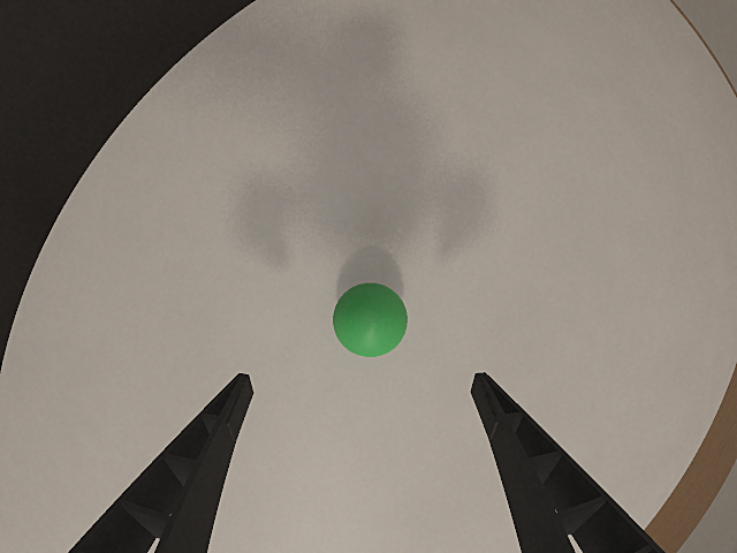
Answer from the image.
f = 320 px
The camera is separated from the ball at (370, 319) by 125 mm.
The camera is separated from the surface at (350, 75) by 158 mm.
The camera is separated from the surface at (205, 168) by 150 mm.
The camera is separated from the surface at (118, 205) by 145 mm.
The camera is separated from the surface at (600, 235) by 173 mm.
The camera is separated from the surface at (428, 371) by 161 mm.
